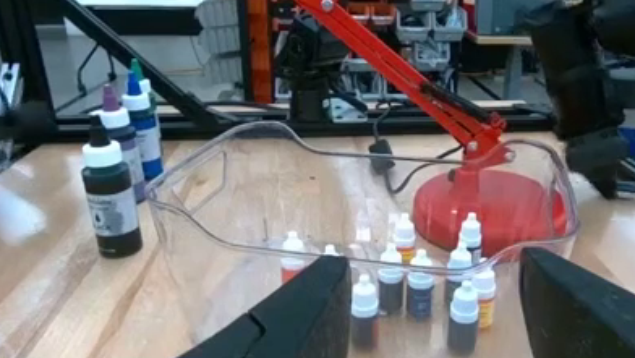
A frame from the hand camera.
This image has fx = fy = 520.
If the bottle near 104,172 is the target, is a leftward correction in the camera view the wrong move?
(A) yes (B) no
(B)

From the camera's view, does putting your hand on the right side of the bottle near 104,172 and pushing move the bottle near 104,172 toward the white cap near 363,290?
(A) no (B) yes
(A)

